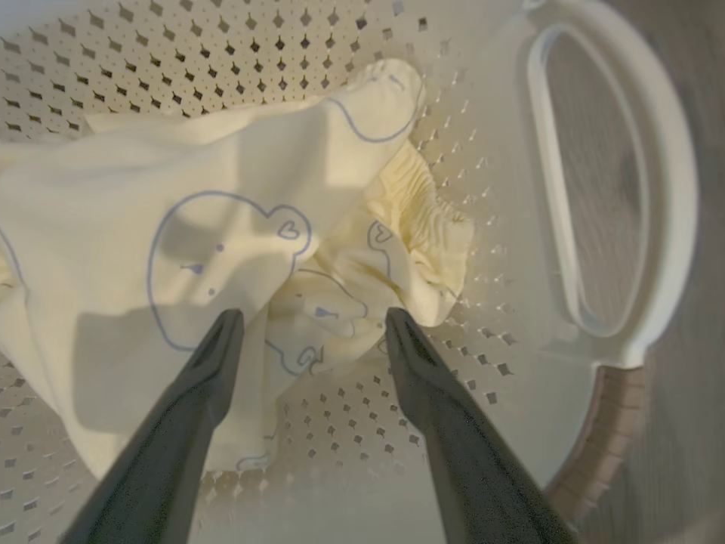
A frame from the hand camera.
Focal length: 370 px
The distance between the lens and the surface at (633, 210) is 12.6 inches.
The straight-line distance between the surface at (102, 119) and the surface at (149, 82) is 1.2 inches.
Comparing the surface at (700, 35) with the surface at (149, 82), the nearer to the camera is the surface at (149, 82).
